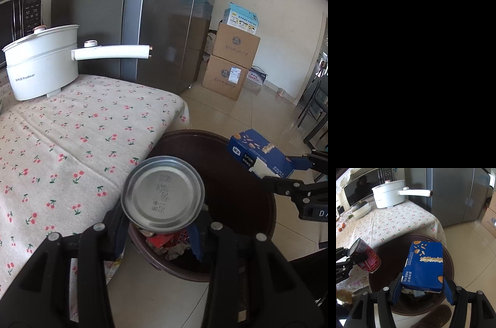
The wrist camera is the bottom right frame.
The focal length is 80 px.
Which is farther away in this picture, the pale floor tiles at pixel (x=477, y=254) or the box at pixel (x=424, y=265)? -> the pale floor tiles
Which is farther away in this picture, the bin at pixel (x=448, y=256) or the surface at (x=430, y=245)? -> the bin at pixel (x=448, y=256)
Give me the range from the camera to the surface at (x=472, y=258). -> 483 mm
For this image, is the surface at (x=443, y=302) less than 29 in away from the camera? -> yes
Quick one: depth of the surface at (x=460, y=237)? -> 613 mm
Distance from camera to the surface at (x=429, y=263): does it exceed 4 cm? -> yes
